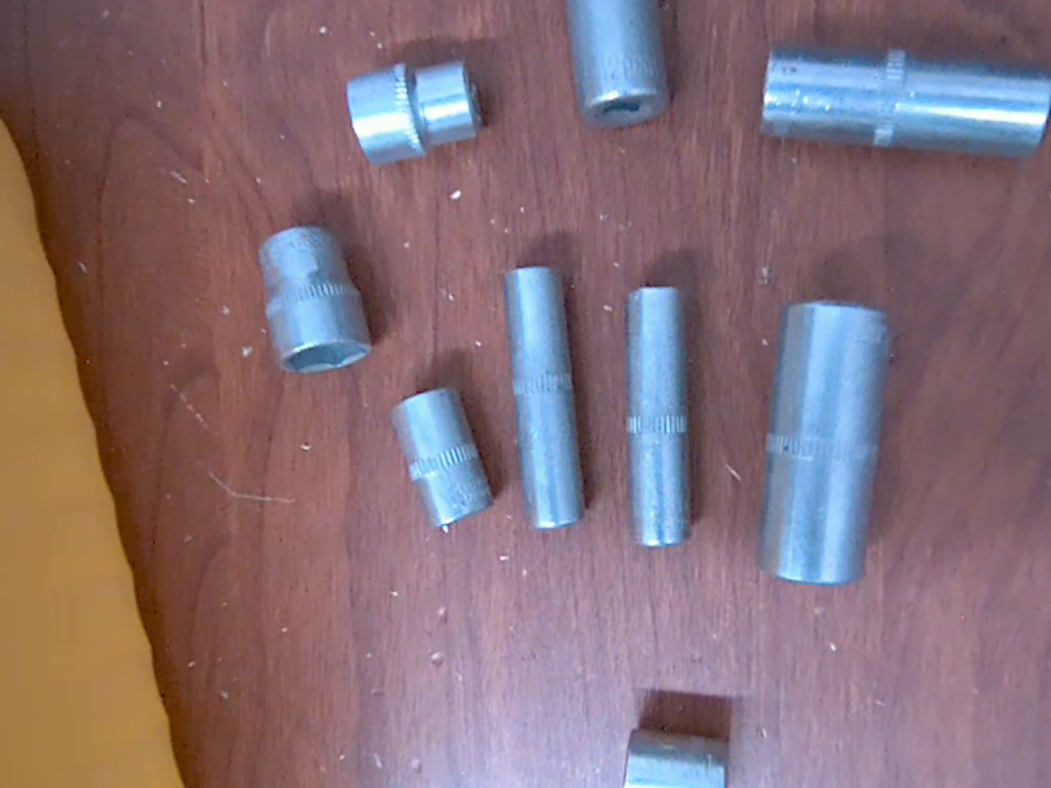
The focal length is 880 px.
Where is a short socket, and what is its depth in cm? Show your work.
Position in the image: (315, 306)
Endpoints: (265, 308), (357, 290)
Size in the image = √((357 - 265)² + (308 - 290)²) = 94 px
Actual size ≈ 1.7 cm
Depth = focal length × actual size / size in the image = 880 × 1.7 / 94 = 15.9 cm
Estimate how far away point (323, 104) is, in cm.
17.8
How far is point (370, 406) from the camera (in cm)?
18.2
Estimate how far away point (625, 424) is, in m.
0.174
